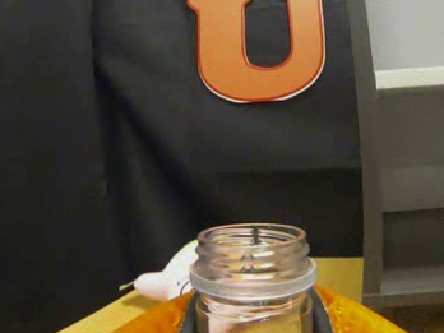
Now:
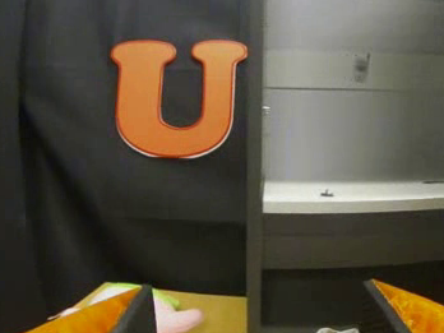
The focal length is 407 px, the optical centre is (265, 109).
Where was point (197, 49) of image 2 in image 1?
out of view
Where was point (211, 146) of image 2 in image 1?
[305, 82]
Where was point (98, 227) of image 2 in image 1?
[187, 187]
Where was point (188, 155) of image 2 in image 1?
[281, 95]
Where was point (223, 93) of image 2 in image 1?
[312, 25]
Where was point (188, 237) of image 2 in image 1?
[288, 191]
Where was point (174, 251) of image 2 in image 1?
[273, 206]
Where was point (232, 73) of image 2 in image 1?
[319, 4]
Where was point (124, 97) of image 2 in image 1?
[205, 43]
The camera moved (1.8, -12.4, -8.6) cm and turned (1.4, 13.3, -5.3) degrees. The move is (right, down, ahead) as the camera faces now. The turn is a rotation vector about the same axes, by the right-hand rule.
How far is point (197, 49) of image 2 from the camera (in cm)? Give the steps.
Match in image 1: out of view, so can't triangulate
Estimated depth ≈ 87.5 cm
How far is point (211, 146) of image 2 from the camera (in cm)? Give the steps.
Match in image 1: (305, 82)
Lens distortion: too large to triangulate
Estimated depth ≈ 83.7 cm
